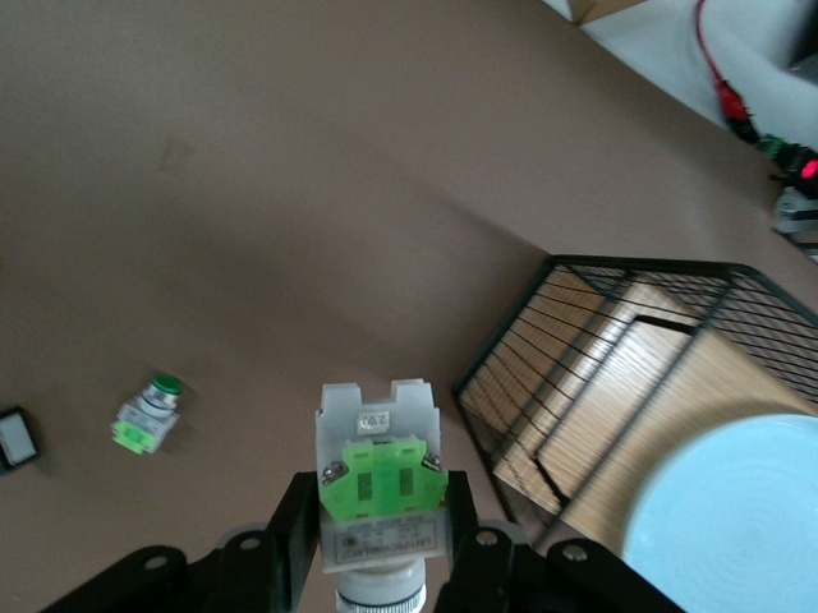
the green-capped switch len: 6.9 centimeters
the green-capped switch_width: 4.2 centimeters
